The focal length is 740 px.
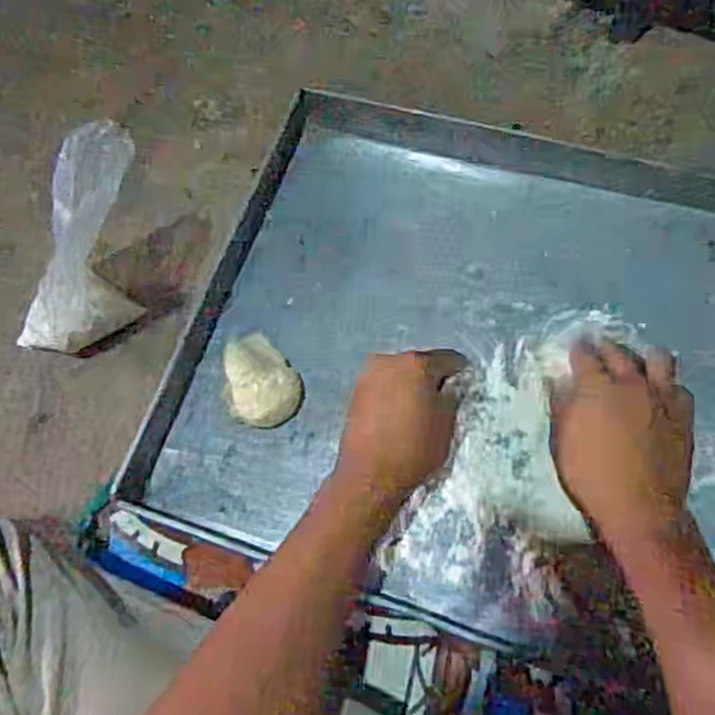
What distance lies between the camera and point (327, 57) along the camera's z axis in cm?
76.9

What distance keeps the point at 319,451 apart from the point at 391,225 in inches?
8.52

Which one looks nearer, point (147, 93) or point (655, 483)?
point (655, 483)

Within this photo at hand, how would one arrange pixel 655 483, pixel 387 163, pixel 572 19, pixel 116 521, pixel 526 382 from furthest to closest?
pixel 572 19 > pixel 387 163 > pixel 526 382 > pixel 116 521 > pixel 655 483

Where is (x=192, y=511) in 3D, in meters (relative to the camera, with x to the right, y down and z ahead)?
(-0.127, 0.115, 0.577)

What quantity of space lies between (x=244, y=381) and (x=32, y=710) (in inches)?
10.06

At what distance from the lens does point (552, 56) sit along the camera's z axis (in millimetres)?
774

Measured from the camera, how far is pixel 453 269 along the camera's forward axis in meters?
0.659

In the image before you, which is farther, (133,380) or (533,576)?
(133,380)

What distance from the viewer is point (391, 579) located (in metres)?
0.563

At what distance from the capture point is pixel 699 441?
2.034ft

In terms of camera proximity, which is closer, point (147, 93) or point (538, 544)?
point (538, 544)

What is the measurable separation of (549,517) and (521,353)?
0.433ft

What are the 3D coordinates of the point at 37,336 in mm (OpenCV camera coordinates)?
(-271, -18, 612)

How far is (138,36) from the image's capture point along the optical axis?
26.55 inches

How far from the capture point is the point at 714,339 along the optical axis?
639mm

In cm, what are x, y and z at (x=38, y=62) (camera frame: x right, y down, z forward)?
(-28.7, -26.4, 61.8)

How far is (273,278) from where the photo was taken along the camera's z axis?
0.645 m

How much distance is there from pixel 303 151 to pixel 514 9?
0.970 ft

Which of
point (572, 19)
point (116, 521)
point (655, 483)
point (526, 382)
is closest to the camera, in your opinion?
point (655, 483)

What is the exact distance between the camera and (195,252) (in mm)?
686

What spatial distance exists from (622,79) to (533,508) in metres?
0.453

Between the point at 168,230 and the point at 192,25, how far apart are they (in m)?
0.218
